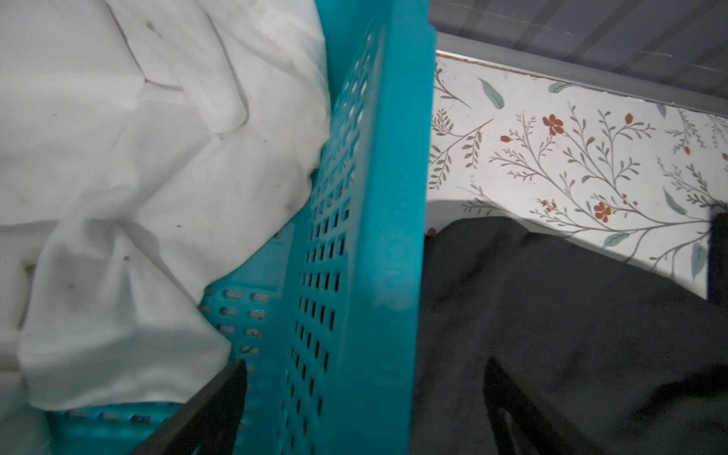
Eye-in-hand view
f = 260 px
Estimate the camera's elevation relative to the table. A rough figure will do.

It's 7 inches up.

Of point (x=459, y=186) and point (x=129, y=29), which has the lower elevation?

It's point (x=459, y=186).

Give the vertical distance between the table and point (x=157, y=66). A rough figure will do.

It's 1 inch up.

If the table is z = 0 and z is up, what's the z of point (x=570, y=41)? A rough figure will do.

It's 0 inches up.

